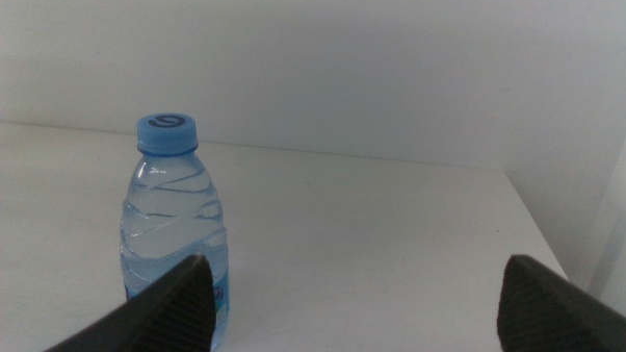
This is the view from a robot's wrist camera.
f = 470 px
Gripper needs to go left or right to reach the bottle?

Left.

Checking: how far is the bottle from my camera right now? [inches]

About 10.8 inches.

